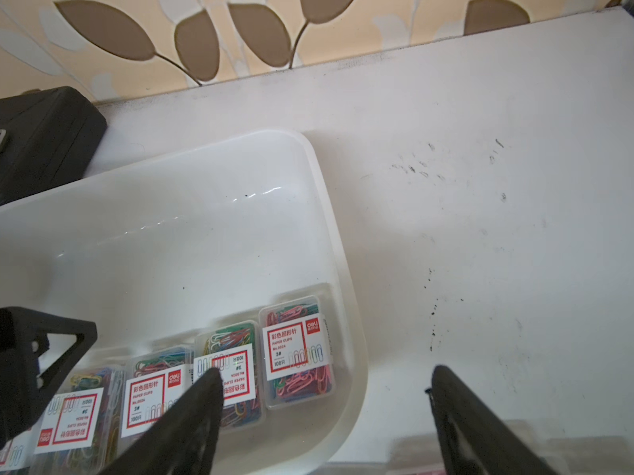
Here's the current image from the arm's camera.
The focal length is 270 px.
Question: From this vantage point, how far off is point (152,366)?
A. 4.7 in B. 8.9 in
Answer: B. 8.9 in

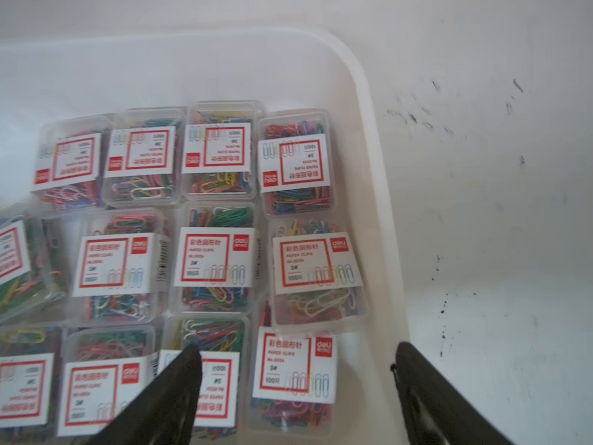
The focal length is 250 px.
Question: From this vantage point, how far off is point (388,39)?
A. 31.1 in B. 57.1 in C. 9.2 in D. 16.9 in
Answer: C. 9.2 in

